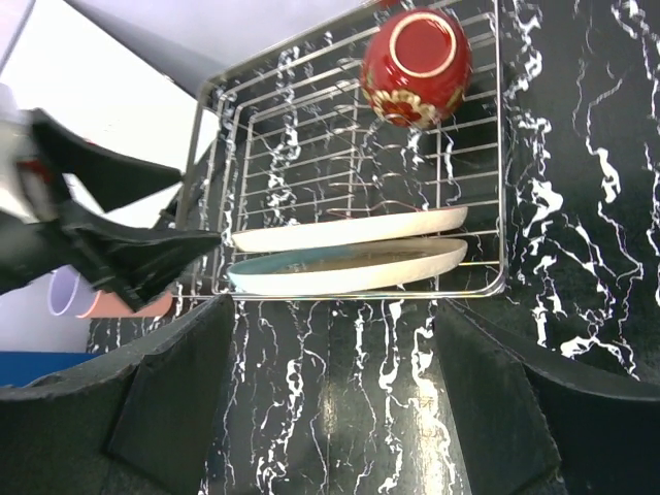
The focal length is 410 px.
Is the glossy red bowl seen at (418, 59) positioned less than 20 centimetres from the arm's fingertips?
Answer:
Nope
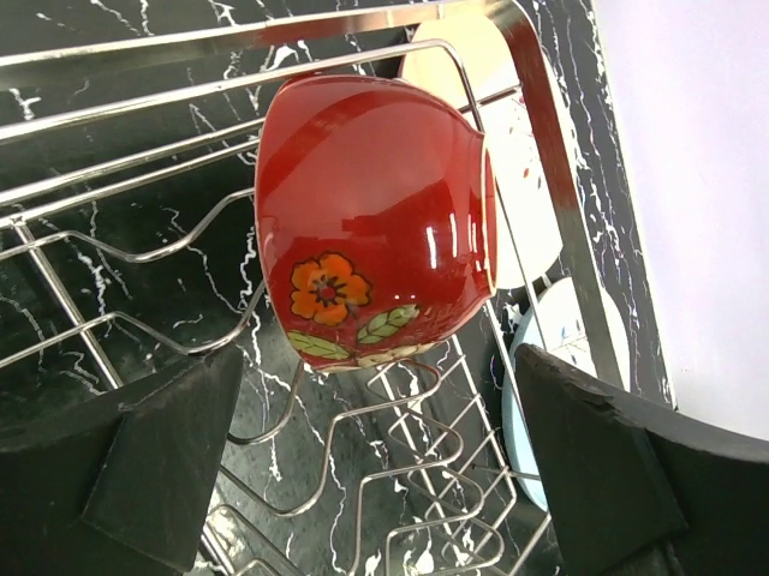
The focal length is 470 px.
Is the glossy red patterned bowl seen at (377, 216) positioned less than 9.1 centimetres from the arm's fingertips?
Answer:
Yep
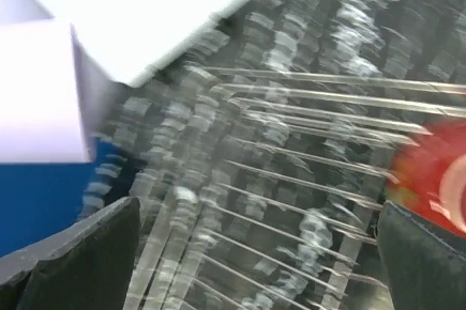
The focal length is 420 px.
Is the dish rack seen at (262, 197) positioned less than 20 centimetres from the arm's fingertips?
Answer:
Nope
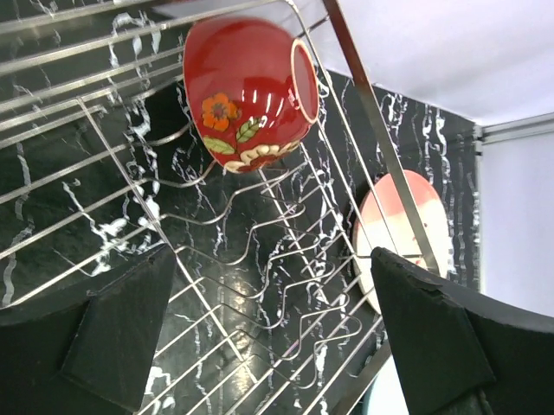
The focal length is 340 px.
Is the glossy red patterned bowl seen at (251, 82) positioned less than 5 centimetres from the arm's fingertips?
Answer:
Nope
